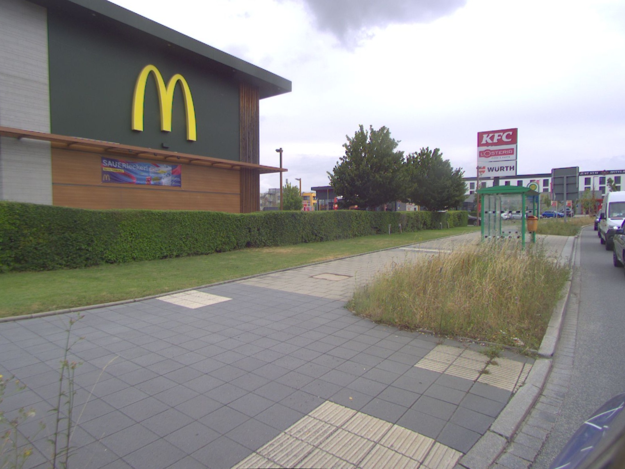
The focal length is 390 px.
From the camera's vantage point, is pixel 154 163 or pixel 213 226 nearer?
pixel 213 226

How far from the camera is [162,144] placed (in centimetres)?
1778

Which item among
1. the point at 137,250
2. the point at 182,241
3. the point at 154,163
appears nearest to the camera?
the point at 137,250

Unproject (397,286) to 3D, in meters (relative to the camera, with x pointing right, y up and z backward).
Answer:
(1.50, -0.89, -7.01)

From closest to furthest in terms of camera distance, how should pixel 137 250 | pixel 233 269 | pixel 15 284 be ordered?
pixel 15 284
pixel 233 269
pixel 137 250

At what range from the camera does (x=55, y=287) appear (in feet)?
22.5

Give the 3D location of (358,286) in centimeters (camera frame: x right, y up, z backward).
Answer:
(91, -99, -777)

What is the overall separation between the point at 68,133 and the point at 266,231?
8.54 meters

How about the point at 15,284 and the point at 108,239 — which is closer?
the point at 15,284

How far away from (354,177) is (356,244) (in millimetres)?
7461

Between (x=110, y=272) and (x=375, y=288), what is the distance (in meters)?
6.11

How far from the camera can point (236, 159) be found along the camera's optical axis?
71.6ft

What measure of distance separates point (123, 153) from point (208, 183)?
15.8 feet

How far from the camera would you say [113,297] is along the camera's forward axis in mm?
6356

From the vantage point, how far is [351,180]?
23.0 m

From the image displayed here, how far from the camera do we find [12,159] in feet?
42.4

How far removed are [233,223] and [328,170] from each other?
1346cm

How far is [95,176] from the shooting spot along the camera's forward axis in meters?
15.3

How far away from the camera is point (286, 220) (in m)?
15.9

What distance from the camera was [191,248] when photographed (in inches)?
480

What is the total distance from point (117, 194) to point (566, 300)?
52.1 feet

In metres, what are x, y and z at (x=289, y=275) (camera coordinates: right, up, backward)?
(-0.54, -0.92, -9.11)

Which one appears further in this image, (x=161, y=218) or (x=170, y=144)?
(x=170, y=144)
